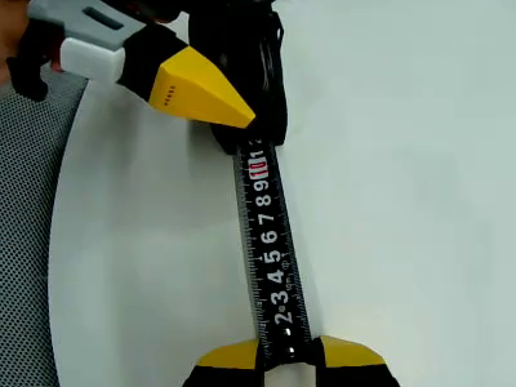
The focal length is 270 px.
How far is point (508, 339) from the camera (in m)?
0.114
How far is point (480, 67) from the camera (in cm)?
19.2
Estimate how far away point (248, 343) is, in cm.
9.8
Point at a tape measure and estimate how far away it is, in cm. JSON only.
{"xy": [276, 290], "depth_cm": 11.9}
